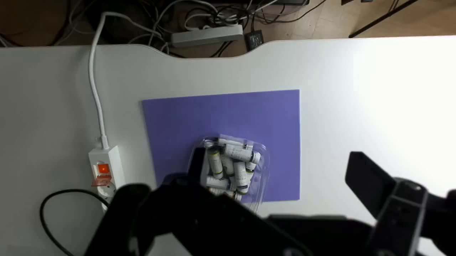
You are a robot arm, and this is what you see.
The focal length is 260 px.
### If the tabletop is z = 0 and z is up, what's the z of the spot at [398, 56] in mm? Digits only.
0

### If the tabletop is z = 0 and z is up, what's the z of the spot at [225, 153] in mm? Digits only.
49

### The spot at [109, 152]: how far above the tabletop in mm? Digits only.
36

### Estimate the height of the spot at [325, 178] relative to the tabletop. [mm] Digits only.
0

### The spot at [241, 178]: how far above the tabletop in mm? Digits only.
42

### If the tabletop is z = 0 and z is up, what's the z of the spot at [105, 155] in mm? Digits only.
41

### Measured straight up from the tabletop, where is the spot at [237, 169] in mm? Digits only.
38

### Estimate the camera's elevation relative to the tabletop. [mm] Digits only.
537

